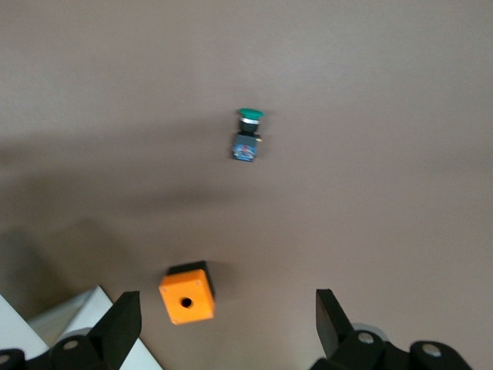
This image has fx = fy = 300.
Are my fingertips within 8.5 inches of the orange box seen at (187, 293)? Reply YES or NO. NO.
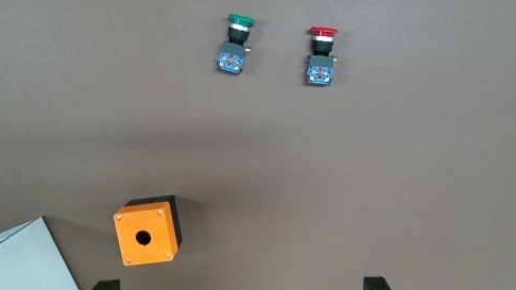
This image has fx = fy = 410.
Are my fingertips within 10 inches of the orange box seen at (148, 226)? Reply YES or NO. NO.
